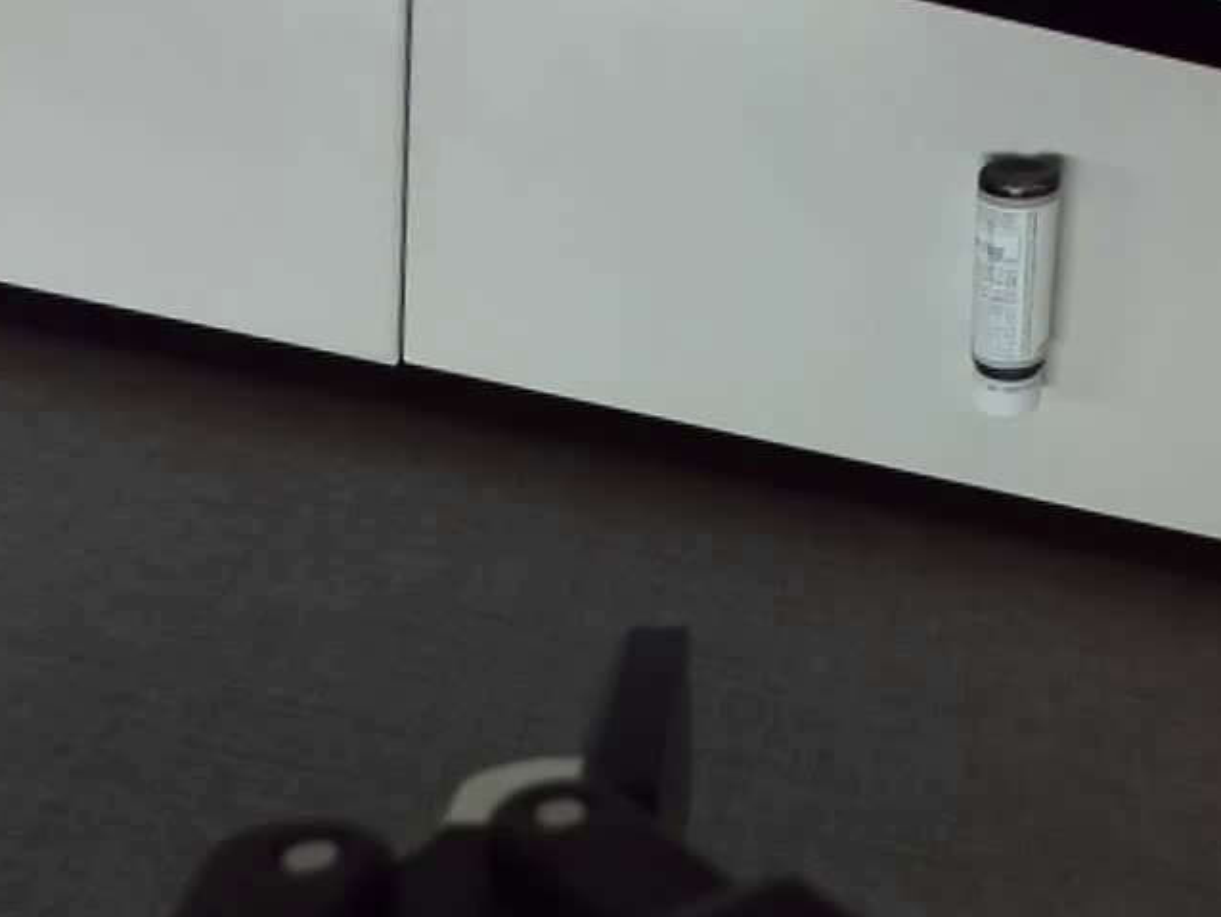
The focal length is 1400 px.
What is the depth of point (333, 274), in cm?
46.1
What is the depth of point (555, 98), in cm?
42.1
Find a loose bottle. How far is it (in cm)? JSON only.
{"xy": [1015, 276], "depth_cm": 41.5}
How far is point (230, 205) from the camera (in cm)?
45.0
